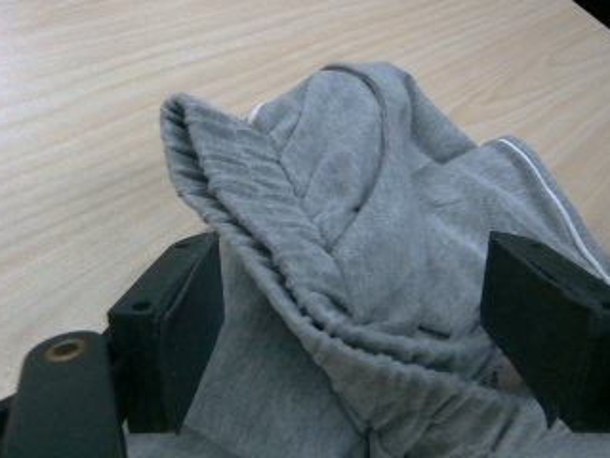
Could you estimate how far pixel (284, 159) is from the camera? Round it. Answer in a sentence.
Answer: Pixel (284, 159) appears at a camera distance of 17 cm.
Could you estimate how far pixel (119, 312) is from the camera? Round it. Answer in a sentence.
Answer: Pixel (119, 312) appears at a camera distance of 7 cm.
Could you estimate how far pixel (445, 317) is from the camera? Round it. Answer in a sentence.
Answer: Pixel (445, 317) appears at a camera distance of 16 cm.
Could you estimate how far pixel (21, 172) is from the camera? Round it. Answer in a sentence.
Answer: Pixel (21, 172) appears at a camera distance of 18 cm.
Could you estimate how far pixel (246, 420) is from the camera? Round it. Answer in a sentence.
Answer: Pixel (246, 420) appears at a camera distance of 13 cm.
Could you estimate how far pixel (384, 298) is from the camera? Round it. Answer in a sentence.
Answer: Pixel (384, 298) appears at a camera distance of 15 cm.
